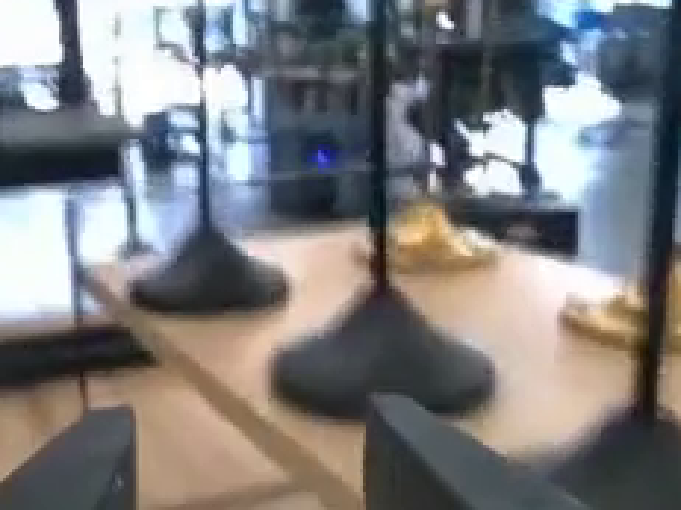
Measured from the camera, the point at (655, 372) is 20.1 centimeters away.
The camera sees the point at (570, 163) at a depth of 504.7 centimeters.
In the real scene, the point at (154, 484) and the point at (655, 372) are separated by 40.3 centimeters, point to point.
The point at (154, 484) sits 54.9 centimeters from the camera.
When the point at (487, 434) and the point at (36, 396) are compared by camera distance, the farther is the point at (36, 396).
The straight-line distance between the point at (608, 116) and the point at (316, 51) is 149.0 centimeters.
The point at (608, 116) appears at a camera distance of 508.5 centimeters.
